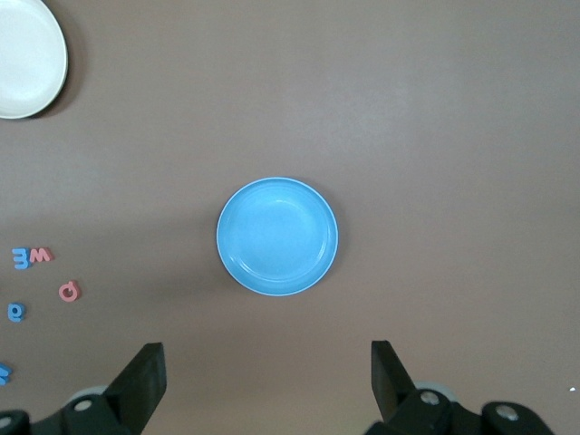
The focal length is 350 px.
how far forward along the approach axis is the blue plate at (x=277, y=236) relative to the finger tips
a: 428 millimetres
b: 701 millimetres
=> a
